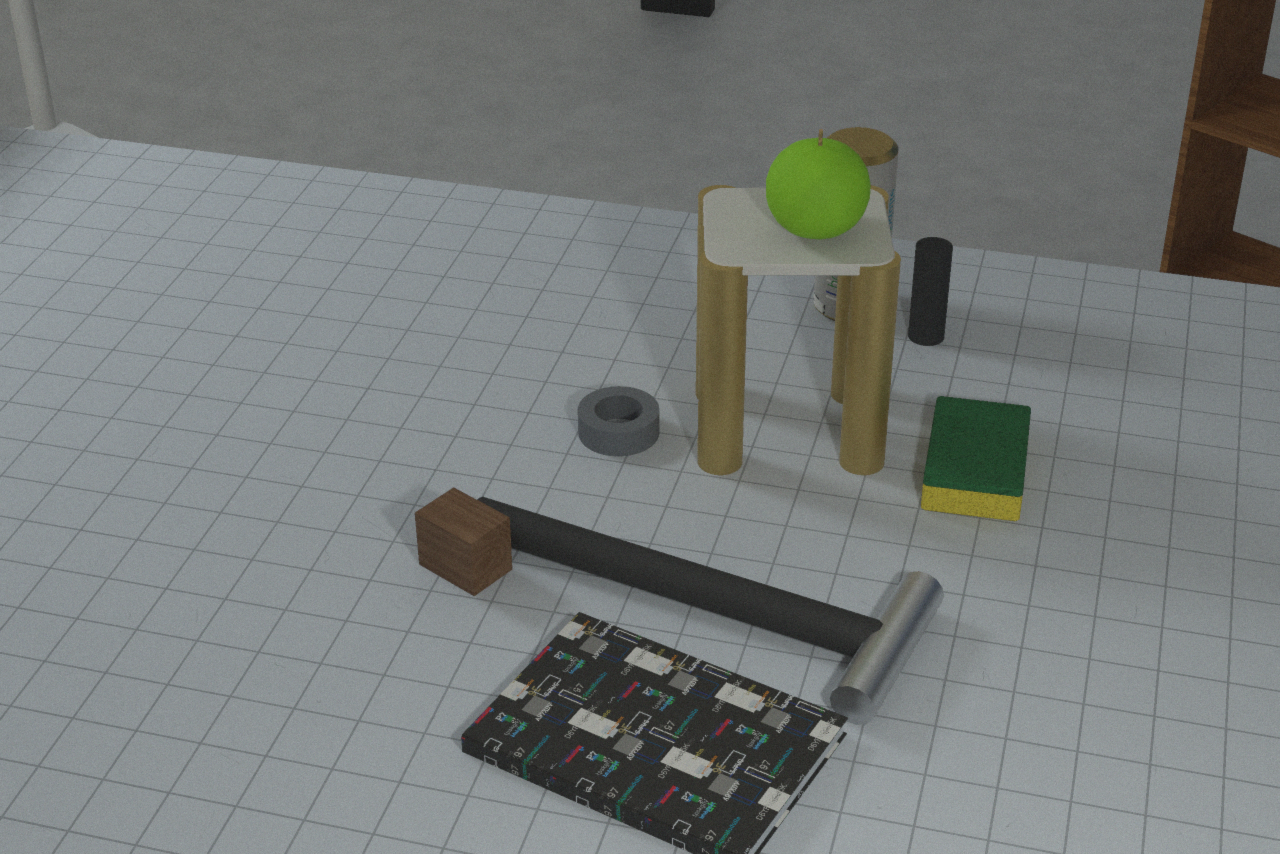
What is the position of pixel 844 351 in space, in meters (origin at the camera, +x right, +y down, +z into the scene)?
(0.136, -0.050, 1.336)

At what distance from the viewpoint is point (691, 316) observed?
145.3cm

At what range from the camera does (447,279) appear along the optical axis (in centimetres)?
149.7

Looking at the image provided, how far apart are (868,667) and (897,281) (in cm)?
25.1

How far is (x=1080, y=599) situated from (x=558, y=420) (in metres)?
0.368

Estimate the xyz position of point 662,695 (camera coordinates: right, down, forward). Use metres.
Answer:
(0.012, 0.148, 1.108)

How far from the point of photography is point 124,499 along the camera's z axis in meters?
1.277

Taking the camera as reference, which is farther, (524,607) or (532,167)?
(532,167)

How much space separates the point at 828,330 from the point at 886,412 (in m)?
0.175

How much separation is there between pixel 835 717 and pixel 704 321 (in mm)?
273

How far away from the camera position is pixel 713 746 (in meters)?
1.075

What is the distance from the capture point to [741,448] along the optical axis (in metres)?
1.294

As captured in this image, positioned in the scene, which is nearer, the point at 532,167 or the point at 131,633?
the point at 131,633

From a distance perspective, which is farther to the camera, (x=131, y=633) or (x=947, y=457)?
(x=947, y=457)

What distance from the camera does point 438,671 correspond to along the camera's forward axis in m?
1.143

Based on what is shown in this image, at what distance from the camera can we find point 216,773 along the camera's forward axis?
1.078 metres

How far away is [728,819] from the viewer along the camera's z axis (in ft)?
3.384
